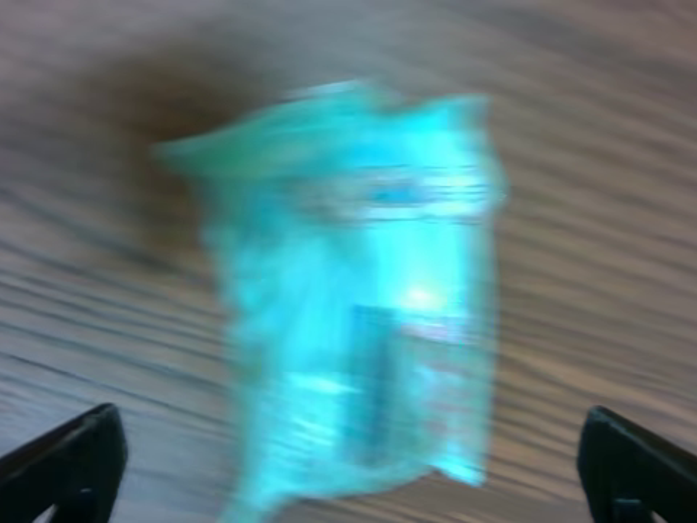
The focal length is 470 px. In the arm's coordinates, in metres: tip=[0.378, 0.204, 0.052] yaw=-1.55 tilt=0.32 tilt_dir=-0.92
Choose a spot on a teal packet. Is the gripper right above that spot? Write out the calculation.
Teal packet: at (352, 188)
Spot straight below the gripper: (306, 334)
Error right in the picture ≈ 0.013 m
Error up in the picture ≈ 0.044 m
Picture right, in the arm's axes = (cos(yaw), sin(yaw)) = (cos(-1.55), sin(-1.55)) = (0.021, -1.000)
Picture up, in the arm's axes = (-sin(yaw), cos(yaw)) = (1.000, 0.021)
Move = error right × picture right + error up × picture up = 0.013 × (0.021, -1.000) + 0.044 × (1.000, 0.021) = (0.044, -0.012) m
Target = tip + move = (0.378, 0.204) + (0.044, -0.012) = (0.422, 0.192) m
Distance to move = √(0.044² + (-0.012)²) = 0.046 m
Lined up (within 0.02 m)? 0.046 ≥ 0.02, so no
